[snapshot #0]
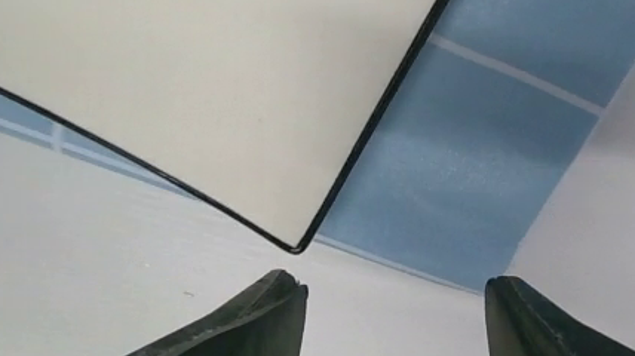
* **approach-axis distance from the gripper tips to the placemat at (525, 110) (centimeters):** 5.8
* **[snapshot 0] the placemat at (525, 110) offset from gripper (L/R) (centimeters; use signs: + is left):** -4.0
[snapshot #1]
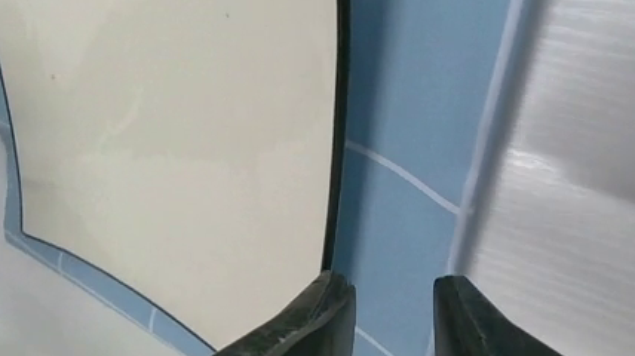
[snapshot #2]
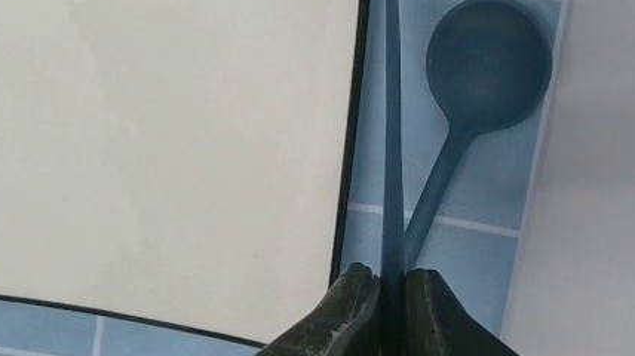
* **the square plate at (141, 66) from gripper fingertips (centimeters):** 12.3
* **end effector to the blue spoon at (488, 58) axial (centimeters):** 8.1
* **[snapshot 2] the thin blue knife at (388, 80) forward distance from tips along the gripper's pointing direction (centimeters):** 7.7
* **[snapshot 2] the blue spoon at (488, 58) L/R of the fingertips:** right
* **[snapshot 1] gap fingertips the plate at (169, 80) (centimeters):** 14.3
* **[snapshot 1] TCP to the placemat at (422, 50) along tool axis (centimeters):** 7.1
